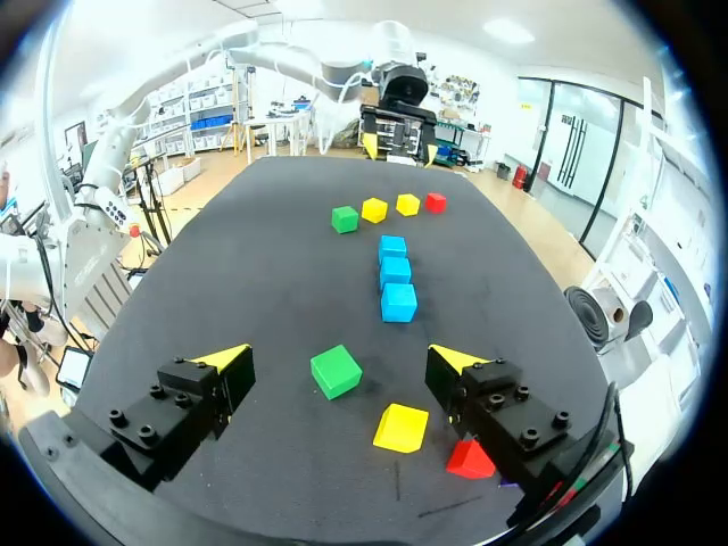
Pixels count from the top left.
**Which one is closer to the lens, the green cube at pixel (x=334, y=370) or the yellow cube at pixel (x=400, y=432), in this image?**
yellow cube

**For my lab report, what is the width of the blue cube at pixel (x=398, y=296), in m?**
0.035

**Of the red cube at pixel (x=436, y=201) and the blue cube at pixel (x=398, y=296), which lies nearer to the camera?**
blue cube

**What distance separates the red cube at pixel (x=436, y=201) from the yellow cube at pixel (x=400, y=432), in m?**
0.415

